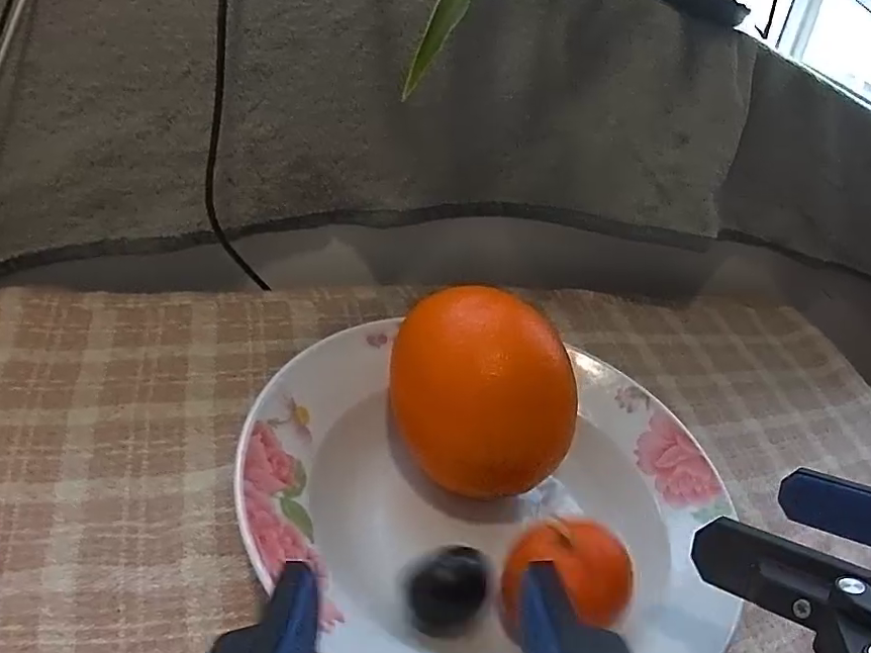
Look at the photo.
To grasp the dark round plum at x=445, y=587, the gripper must open about 2.5 cm.
To grasp the large orange at x=484, y=387, the gripper must open about 6.4 cm.
Of the dark round plum at x=445, y=587 and the white flowered plate, the one sitting further away is the white flowered plate.
